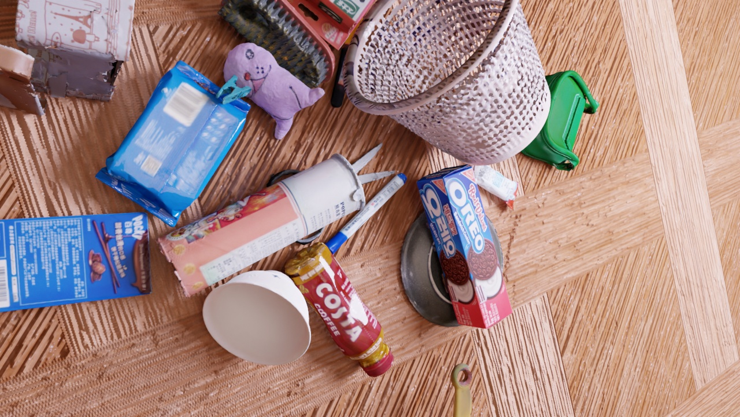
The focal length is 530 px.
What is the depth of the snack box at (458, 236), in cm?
69.3
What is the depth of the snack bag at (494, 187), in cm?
77.0
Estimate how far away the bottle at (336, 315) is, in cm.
63.4
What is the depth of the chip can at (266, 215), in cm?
57.4
